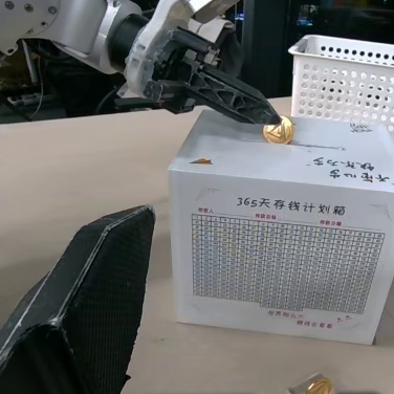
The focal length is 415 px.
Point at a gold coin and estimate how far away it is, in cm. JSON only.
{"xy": [278, 130], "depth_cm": 30.6}
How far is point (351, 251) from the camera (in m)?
0.276
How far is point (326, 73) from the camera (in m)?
0.645
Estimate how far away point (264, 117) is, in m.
0.307
